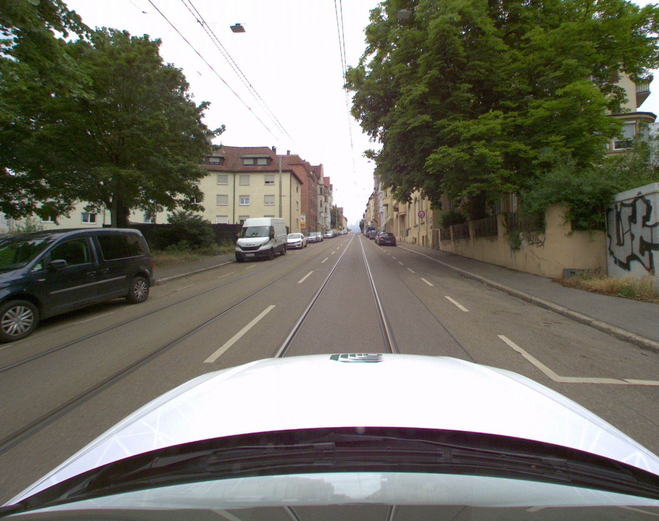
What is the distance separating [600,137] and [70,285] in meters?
14.5

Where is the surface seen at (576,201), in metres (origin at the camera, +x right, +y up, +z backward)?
(6.93, 1.62, -8.40)

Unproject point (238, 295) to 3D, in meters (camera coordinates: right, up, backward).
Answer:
(-2.19, -0.82, -8.09)

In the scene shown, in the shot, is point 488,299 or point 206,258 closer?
point 488,299

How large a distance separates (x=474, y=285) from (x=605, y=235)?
12.4ft

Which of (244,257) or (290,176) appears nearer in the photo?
(244,257)

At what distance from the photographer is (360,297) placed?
7.58m

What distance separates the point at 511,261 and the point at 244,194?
129ft

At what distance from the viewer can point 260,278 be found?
1115 centimetres

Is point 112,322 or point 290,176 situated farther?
point 290,176

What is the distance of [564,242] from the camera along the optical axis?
29.0 feet

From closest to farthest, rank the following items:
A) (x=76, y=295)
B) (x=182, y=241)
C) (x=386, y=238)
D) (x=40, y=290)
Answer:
1. (x=40, y=290)
2. (x=76, y=295)
3. (x=182, y=241)
4. (x=386, y=238)

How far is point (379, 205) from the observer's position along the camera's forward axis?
7198 centimetres

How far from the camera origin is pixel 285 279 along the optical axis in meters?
10.7

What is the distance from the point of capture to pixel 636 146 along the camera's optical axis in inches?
325

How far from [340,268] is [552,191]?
7880mm

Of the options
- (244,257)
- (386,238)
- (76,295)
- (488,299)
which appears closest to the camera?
(76,295)

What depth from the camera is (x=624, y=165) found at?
8.10 meters

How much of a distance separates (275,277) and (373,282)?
137 inches

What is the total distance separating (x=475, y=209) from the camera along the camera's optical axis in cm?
1669

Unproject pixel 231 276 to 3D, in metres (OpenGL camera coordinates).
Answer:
(-3.47, -0.53, -11.85)

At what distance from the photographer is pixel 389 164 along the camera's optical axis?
16.9 m

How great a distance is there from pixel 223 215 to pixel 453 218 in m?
34.2
